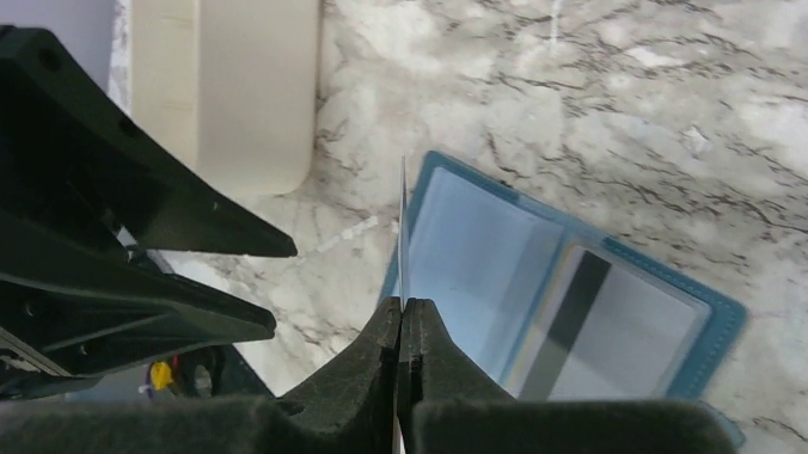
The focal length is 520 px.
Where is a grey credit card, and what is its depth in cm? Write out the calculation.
Pixel: (616, 324)
Endpoints: (536, 313), (673, 377)
Apparent size = √((673 - 536)² + (377 - 313)²) = 151 px
True size ≈ 5.9 cm
Depth = focal length × true size / apparent size = 520 × 5.9 / 151 = 20.3 cm
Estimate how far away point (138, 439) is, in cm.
3.2
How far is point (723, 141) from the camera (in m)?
0.182
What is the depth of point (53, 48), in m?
0.176
